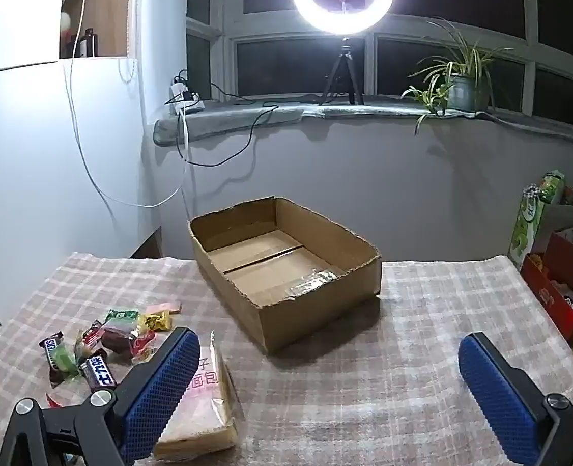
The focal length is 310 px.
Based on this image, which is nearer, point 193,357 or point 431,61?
point 193,357

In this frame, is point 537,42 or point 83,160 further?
point 537,42

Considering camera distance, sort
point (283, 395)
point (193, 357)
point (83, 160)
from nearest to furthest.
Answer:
point (193, 357) → point (283, 395) → point (83, 160)

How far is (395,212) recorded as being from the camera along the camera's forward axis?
821mm

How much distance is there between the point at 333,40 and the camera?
1.31 m

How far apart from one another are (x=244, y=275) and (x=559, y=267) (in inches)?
30.03

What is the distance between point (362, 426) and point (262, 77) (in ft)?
5.11

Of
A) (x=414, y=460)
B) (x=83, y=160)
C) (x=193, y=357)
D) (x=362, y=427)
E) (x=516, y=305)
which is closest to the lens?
(x=193, y=357)

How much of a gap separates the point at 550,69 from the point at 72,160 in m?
2.10

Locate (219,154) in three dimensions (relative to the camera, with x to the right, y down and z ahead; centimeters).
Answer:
(-18.6, -21.2, 82.3)

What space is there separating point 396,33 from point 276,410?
5.110ft

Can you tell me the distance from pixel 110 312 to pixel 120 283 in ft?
0.25

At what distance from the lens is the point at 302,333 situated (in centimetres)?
31.8

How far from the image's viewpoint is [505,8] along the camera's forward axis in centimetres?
102.5

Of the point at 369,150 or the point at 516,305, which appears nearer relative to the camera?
the point at 516,305

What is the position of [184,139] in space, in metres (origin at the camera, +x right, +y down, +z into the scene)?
(-0.276, -0.248, 0.786)

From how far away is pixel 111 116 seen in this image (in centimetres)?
65.9

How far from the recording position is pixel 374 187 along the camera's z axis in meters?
0.80

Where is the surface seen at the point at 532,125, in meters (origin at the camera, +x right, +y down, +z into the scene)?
(0.700, -0.327, 0.666)

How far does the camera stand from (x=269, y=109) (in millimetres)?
748

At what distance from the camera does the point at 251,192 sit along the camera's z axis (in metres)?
0.86

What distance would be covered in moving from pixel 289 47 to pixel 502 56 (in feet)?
3.65

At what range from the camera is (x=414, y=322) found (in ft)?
1.07
